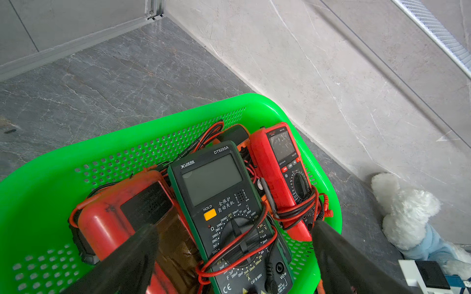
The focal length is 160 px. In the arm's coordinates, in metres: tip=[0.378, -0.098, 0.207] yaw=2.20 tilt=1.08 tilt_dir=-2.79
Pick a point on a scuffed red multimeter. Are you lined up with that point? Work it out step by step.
Scuffed red multimeter: pixel (273, 150)
Going straight down, the gripper lands at: (193, 239)
Error right in the image ≈ 0.107 m
Error up in the image ≈ 0.113 m
Image right, in the arm's axes = (cos(yaw), sin(yaw)) = (cos(2.20), sin(2.20)) = (-0.589, 0.808)
Image up, in the arm's axes = (-sin(yaw), cos(yaw)) = (-0.808, -0.589)
Move = error right * image right + error up * image up = 0.107 * (-0.589, 0.808) + 0.113 * (-0.808, -0.589) = (-0.154, 0.020) m
New position = tip + move = (0.378, -0.098) + (-0.154, 0.020) = (0.224, -0.078) m
Distance to move = sqrt((-0.154)^2 + 0.020^2) = 0.155 m
Lined up (within 0.02 m)? 0.155 >= 0.02, so no
